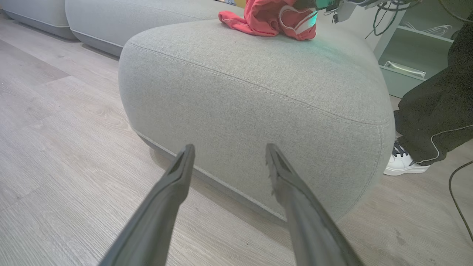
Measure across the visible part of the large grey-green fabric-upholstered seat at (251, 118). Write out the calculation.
True size ~ 52.1 cm
Endpoints: (127, 114), (393, 123)
Apparent size = sqrt((393 - 127)**2 + (123 - 114)**2) = 266 px
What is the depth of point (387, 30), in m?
1.186
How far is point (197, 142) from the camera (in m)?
0.354
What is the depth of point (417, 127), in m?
0.592
